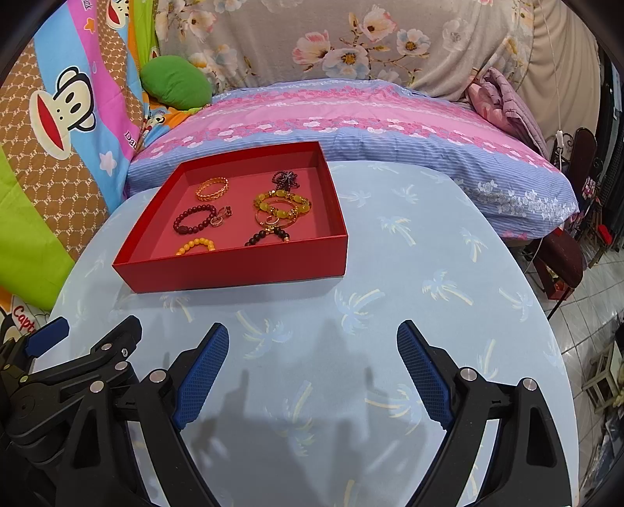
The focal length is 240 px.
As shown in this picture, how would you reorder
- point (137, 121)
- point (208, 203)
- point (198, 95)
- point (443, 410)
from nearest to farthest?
point (443, 410), point (208, 203), point (137, 121), point (198, 95)

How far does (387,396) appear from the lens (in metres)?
0.151

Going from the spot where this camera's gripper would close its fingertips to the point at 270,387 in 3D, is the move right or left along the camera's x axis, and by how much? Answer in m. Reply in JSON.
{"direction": "left", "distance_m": 0.033}

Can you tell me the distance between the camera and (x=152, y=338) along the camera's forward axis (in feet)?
0.612

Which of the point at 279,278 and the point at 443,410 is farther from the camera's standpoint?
the point at 279,278

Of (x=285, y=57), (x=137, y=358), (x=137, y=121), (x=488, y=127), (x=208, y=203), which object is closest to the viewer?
(x=137, y=358)

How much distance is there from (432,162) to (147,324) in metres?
0.525

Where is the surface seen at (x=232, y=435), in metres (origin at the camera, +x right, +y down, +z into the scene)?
(-0.058, 0.125, 0.134)

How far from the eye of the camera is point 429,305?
19.9cm

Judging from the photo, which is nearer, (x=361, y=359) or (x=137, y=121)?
(x=361, y=359)

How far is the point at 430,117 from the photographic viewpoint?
1.868ft

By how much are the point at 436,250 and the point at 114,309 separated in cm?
37.6

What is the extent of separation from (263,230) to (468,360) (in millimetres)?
245

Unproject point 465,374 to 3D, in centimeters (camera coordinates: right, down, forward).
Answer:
(5.5, 4.0, 6.8)

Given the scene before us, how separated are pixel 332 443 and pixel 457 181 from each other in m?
0.503

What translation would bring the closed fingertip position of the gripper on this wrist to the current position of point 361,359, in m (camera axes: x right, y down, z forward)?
(0.036, 0.038, 0.043)

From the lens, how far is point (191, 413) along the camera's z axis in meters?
0.066

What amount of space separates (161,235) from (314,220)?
0.693 ft

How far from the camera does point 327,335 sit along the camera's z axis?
0.189 meters

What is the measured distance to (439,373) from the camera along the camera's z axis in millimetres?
72

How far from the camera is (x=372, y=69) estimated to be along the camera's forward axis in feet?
2.775

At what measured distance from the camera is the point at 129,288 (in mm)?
229

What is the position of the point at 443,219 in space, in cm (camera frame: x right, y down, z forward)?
(16.9, -5.6, 27.9)

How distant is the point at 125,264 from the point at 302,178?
27.3 centimetres

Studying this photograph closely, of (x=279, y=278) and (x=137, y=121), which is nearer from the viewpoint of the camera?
(x=279, y=278)

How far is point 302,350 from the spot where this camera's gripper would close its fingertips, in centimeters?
6.2

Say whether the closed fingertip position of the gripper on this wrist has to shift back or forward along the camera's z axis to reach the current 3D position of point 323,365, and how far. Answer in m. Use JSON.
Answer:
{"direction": "forward", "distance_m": 0.042}
